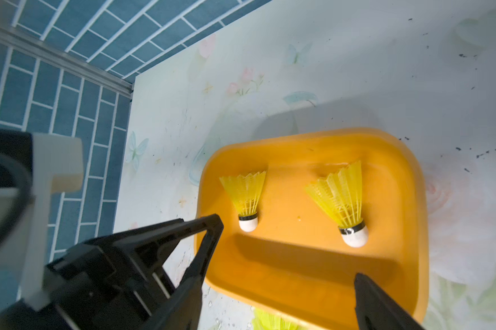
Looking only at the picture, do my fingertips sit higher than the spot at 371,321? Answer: Yes.
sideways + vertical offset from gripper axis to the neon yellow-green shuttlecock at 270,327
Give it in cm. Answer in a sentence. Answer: Slide 0.2 cm left and 13.7 cm down.
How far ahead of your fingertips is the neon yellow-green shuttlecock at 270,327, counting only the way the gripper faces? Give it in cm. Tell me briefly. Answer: 5.1 cm more.
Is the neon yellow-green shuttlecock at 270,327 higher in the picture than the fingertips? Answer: No.
